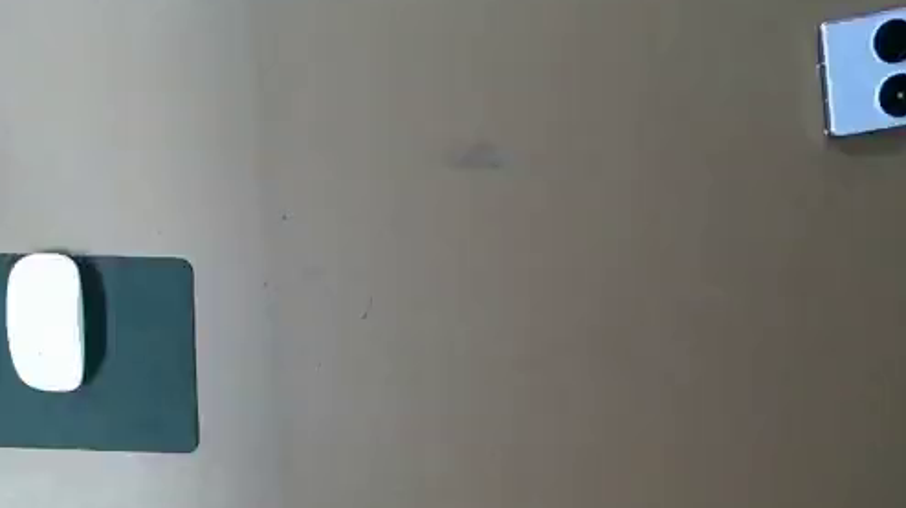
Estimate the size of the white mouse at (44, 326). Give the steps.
Actual span: about 11.3 cm
Endpoints: (44, 254), (44, 391)
Span in the image = 391 - 254 = 137 px
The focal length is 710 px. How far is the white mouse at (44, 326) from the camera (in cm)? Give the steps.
Distance from the camera = focal length * actual span / span in the image = 710 * 11.3 / 137 = 58.6 cm
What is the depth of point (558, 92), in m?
0.55
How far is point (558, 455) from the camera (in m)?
0.59
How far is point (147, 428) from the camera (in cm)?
59.7
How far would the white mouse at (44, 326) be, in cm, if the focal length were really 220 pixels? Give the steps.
Distance from the camera = focal length * actual span / span in the image = 220 * 11.3 / 137 = 18.1 cm
